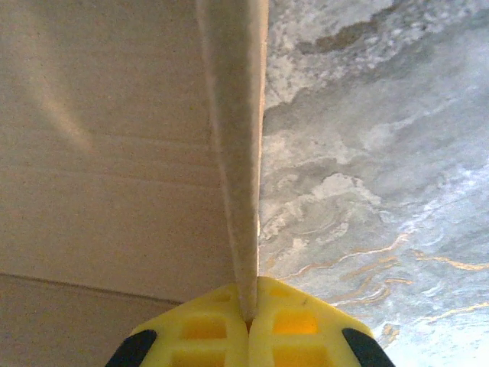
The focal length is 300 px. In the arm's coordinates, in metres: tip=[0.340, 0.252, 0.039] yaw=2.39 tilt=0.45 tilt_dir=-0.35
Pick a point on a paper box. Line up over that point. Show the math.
Paper box: pixel (114, 152)
Spot straight below the gripper: (273, 246)
Error right in the picture ≈ -0.052 m
Error up in the picture ≈ 0.036 m
Picture right, in the arm's axes = (cos(yaw), sin(yaw)) = (cos(2.39), sin(2.39)) = (-0.731, 0.683)
Picture up, in the arm's axes = (-sin(yaw), cos(yaw)) = (-0.683, -0.731)
Move = error right · picture right + error up · picture up = -0.052 · (-0.731, 0.683) + 0.036 · (-0.683, -0.731) = (0.013, -0.062) m
Target = tip + move = (0.340, 0.252) + (0.013, -0.062) = (0.353, 0.190) m
Distance to move = √(0.013² + (-0.062)²) = 0.063 m
Already lined up (within 0.02 m)? 0.063 ≥ 0.02, so no
